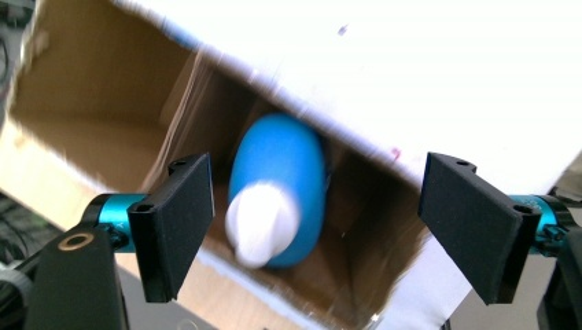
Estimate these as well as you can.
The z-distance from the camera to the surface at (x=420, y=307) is 31.7 cm.
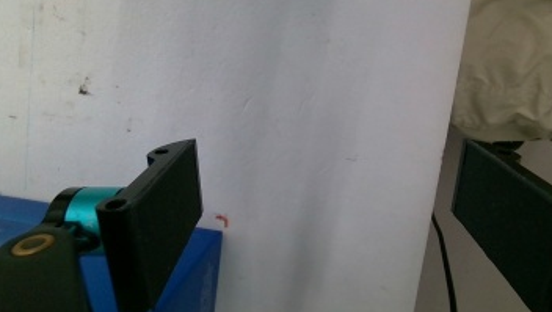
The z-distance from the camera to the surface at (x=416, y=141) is 22.2 cm.
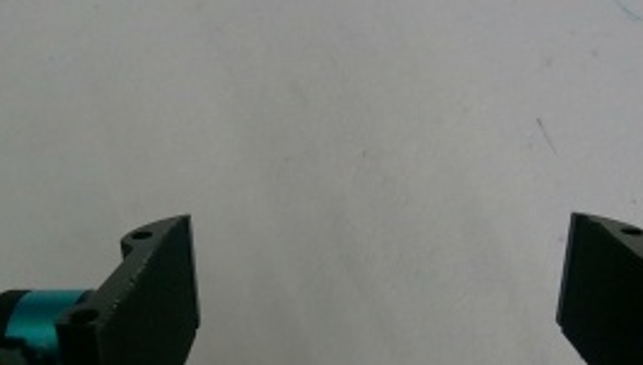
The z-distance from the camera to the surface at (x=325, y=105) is 18.6 cm.
